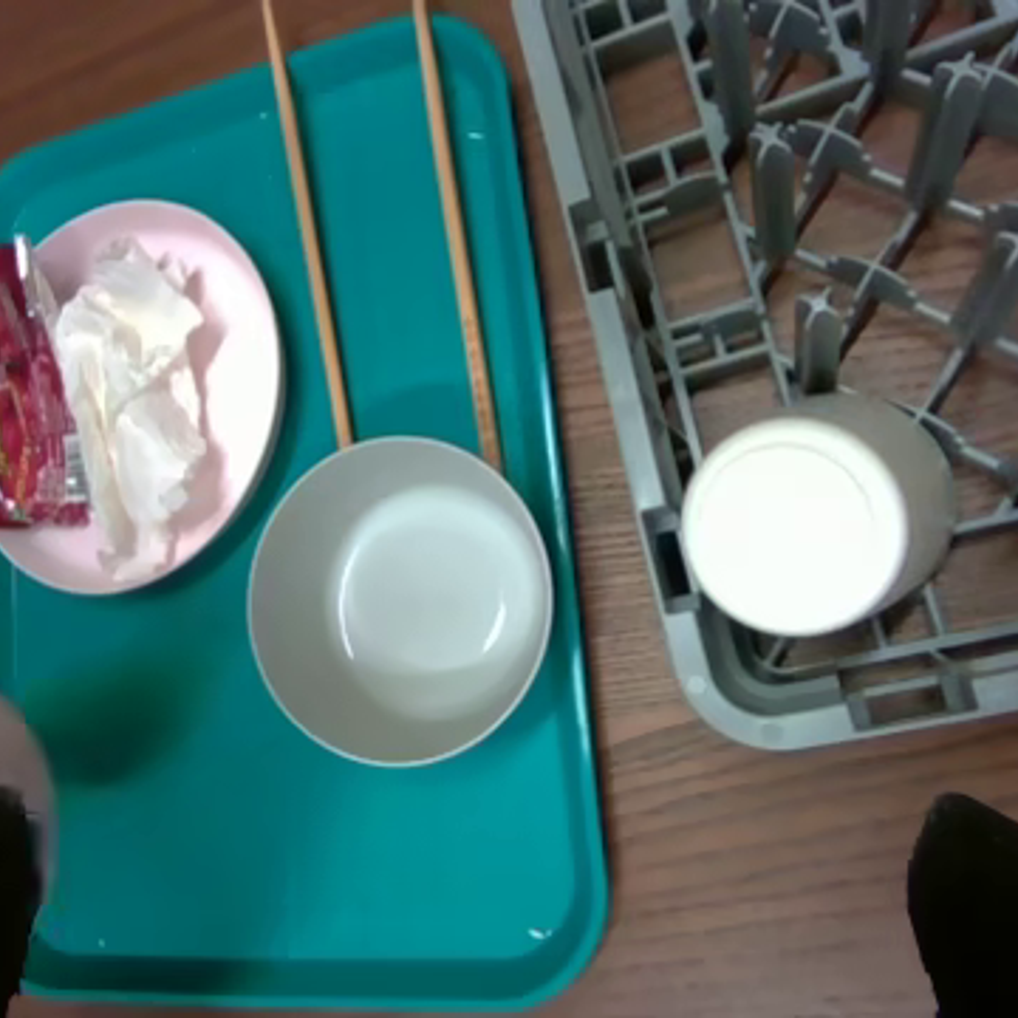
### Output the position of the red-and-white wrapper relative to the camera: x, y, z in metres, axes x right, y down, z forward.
(-0.220, -0.052, 0.439)

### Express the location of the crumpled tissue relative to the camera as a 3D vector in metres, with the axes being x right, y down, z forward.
(-0.157, -0.057, 0.429)

